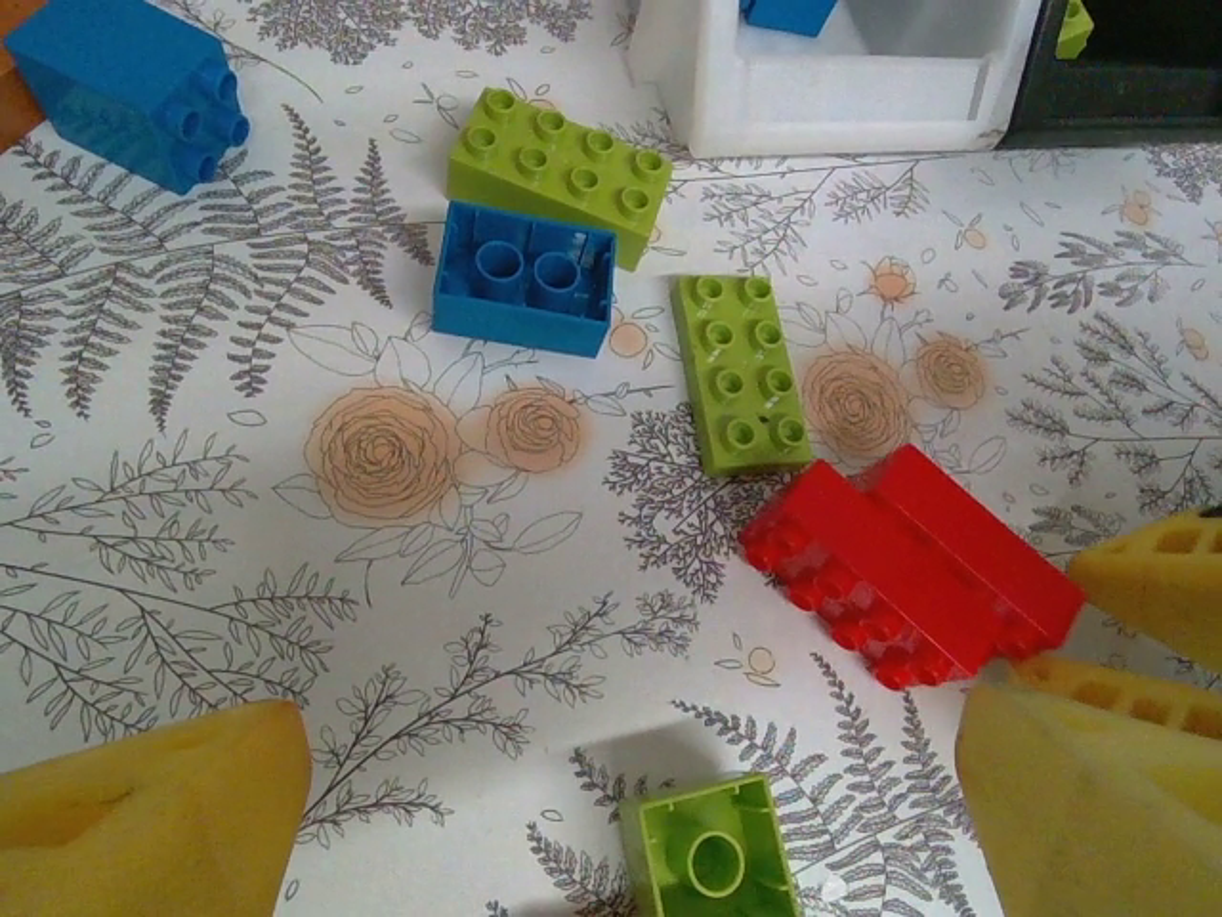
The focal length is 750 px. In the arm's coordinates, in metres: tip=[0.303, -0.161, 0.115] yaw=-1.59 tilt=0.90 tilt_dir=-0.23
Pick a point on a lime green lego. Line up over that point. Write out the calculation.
Lime green lego: pixel (707, 851)
Going straight down, the gripper lands at: (530, 762)
Error right in the picture ≈ 0.039 m
Error up in the picture ≈ -0.019 m
Picture right, in the arm's axes = (cos(yaw), sin(yaw)) = (cos(-1.59), sin(-1.59)) = (-0.019, -1.000)
Picture up, in the arm's axes = (-sin(yaw), cos(yaw)) = (1.000, -0.019)
Move = error right × picture right + error up × picture up = 0.039 × (-0.019, -1.000) + (-0.019) × (1.000, -0.019) = (-0.020, -0.039) m
Target = tip + move = (0.303, -0.161) + (-0.020, -0.039) = (0.283, -0.200) m
Length of the move = √((-0.020)² + (-0.039)²) = 0.044 m
Already lined up (within 0.02 m)? 0.044 ≥ 0.02, so no
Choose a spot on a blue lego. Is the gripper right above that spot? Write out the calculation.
Blue lego: pixel (134, 85)
Going straight down, the gripper lands at: (530, 762)
Error right in the picture ≈ -0.110 m
Error up in the picture ≈ 0.157 m
Picture right, in the arm's axes = (cos(yaw), sin(yaw)) = (cos(-1.59), sin(-1.59)) = (-0.019, -1.000)
Picture up, in the arm's axes = (-sin(yaw), cos(yaw)) = (1.000, -0.019)
Move = error right × picture right + error up × picture up = -0.110 × (-0.019, -1.000) + 0.157 × (1.000, -0.019) = (0.159, 0.107) m
Target = tip + move = (0.303, -0.161) + (0.159, 0.107) = (0.462, -0.054) m
Length of the move = √(0.159² + 0.107²) = 0.192 m
Lined up (within 0.02 m)? 0.192 ≥ 0.02, so no
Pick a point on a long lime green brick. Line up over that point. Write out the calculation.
Long lime green brick: pixel (520, 157)
Going straight down, the gripper lands at: (530, 762)
Error right in the picture ≈ -0.012 m
Error up in the picture ≈ 0.163 m
Picture right, in the arm's axes = (cos(yaw), sin(yaw)) = (cos(-1.59), sin(-1.59)) = (-0.019, -1.000)
Picture up, in the arm's axes = (-sin(yaw), cos(yaw)) = (1.000, -0.019)
Move = error right × picture right + error up × picture up = -0.012 × (-0.019, -1.000) + 0.163 × (1.000, -0.019) = (0.163, 0.009) m
Target = tip + move = (0.303, -0.161) + (0.163, 0.009) = (0.466, -0.152) m
Length of the move = √(0.163² + 0.009²) = 0.163 m
Already lined up (within 0.02 m)? 0.163 ≥ 0.02, so no
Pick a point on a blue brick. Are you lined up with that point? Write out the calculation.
Blue brick: pixel (524, 281)
Going straight down, the gripper lands at: (530, 762)
Error right in the picture ≈ -0.008 m
Error up in the picture ≈ 0.127 m
Picture right, in the arm's axes = (cos(yaw), sin(yaw)) = (cos(-1.59), sin(-1.59)) = (-0.019, -1.000)
Picture up, in the arm's axes = (-sin(yaw), cos(yaw)) = (1.000, -0.019)
Move = error right × picture right + error up × picture up = -0.008 × (-0.019, -1.000) + 0.127 × (1.000, -0.019) = (0.127, 0.006) m
Target = tip + move = (0.303, -0.161) + (0.127, 0.006) = (0.430, -0.155) m
Length of the move = √(0.127² + 0.006²) = 0.127 m
Lined up (within 0.02 m)? 0.127 ≥ 0.02, so no
